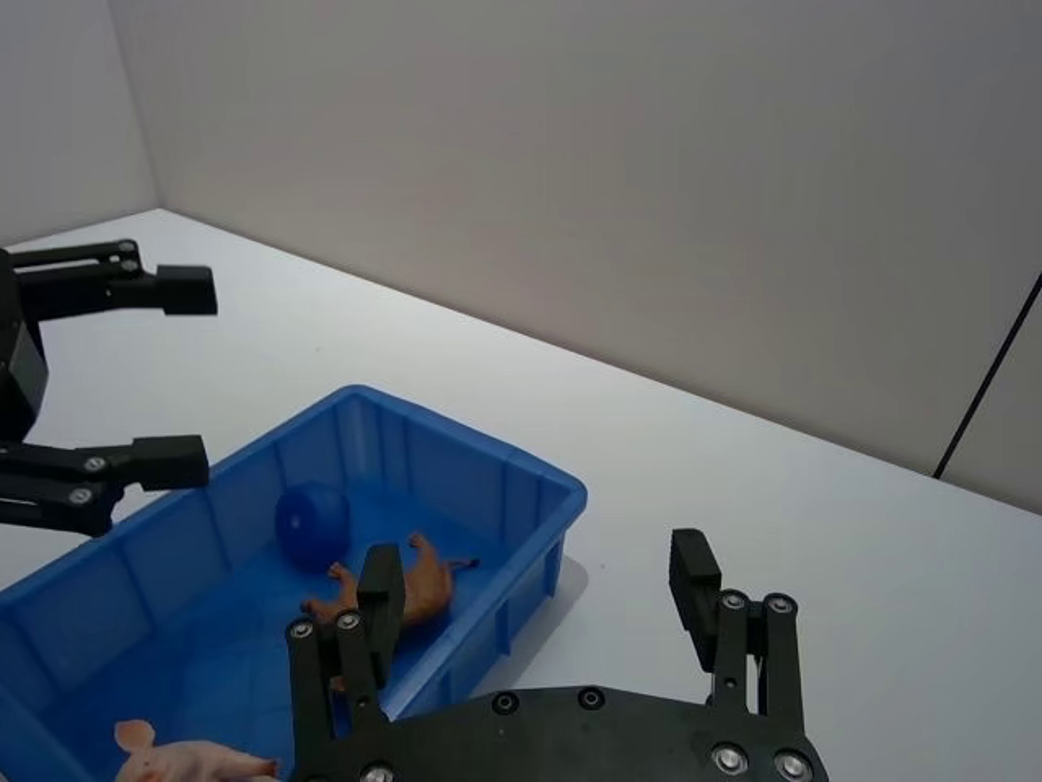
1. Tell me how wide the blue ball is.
4.2 centimetres
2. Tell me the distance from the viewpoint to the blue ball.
36.1 centimetres
